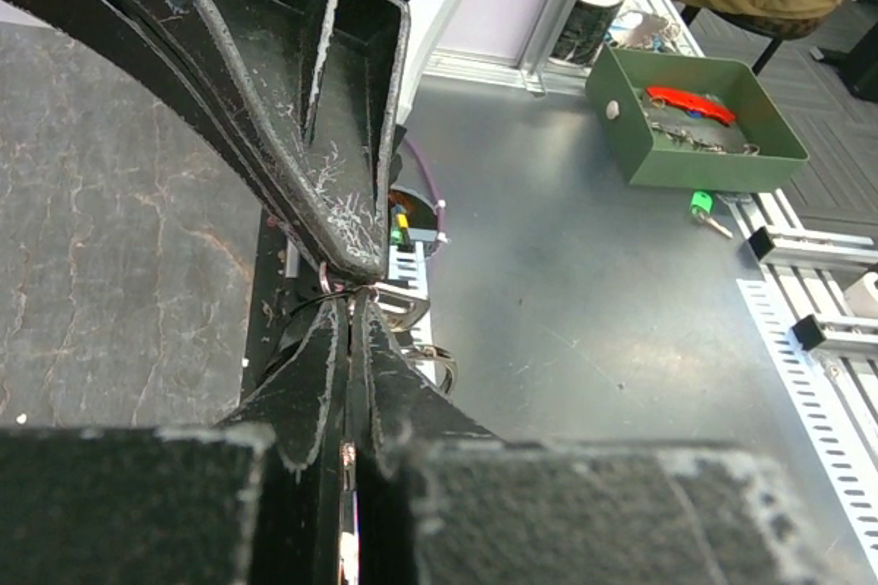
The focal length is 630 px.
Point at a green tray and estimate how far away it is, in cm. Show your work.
Location: (657, 161)
Edge pixels: (599, 114), (791, 129)
Apparent span = √((791 - 599)² + (129 - 114)²) = 193 px
Actual span ≈ 22.3 cm
Depth = focal length · actual span / apparent span = 630 · 22.3 / 193 = 72.8 cm
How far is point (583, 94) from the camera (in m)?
0.823
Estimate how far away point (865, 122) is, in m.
2.496
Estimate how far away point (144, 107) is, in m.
0.664
